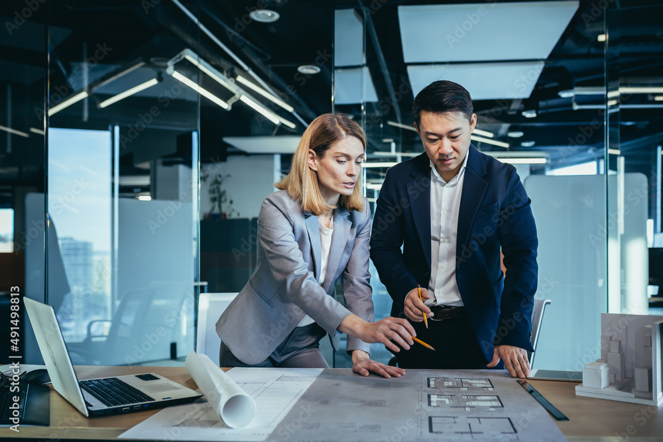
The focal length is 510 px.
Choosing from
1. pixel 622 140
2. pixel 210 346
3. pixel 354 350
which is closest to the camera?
pixel 354 350

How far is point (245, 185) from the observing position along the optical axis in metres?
3.88

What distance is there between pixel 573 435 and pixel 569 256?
2.84 meters

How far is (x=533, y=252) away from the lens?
172cm

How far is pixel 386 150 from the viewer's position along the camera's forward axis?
12.4 feet

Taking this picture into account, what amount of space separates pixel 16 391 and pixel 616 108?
150 inches

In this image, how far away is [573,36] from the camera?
11.9 ft

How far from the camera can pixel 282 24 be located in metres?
4.03

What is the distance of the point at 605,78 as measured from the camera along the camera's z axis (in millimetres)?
3586

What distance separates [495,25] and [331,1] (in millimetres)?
1231

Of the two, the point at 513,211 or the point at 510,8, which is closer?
the point at 513,211

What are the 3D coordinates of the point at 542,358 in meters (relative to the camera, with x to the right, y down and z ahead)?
(1.51, 0.99, 3.64)

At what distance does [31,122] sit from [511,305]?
382 cm

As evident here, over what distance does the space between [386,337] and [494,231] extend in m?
0.65

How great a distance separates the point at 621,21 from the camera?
11.8 ft

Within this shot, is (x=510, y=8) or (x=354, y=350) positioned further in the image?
(x=510, y=8)

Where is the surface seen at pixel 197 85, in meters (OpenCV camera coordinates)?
(-1.06, -1.07, 3.98)

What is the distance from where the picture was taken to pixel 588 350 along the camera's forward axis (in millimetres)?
3580

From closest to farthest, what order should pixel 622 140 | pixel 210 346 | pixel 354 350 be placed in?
pixel 354 350 → pixel 210 346 → pixel 622 140

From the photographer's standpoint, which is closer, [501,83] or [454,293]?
[454,293]

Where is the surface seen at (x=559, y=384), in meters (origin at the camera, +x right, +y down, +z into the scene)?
(0.65, 0.46, 1.43)

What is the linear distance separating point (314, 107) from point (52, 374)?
2.84m

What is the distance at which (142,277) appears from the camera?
3.91 metres
